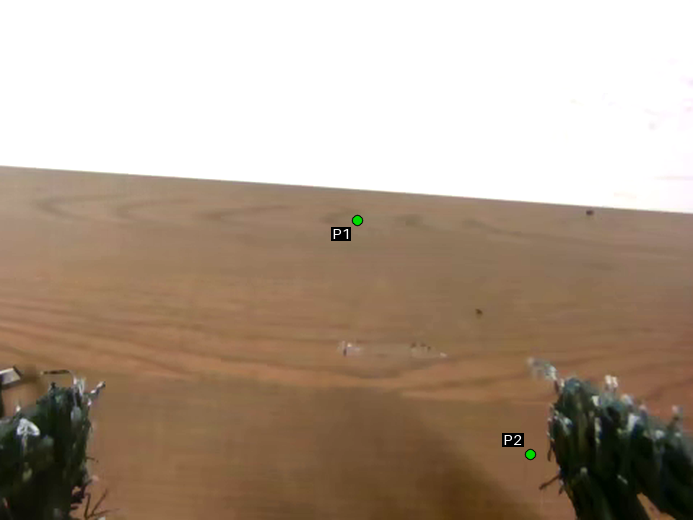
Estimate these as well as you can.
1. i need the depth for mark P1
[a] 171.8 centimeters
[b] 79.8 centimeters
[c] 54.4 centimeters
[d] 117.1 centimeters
c
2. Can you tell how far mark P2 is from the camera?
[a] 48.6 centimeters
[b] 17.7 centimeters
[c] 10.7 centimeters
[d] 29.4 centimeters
d
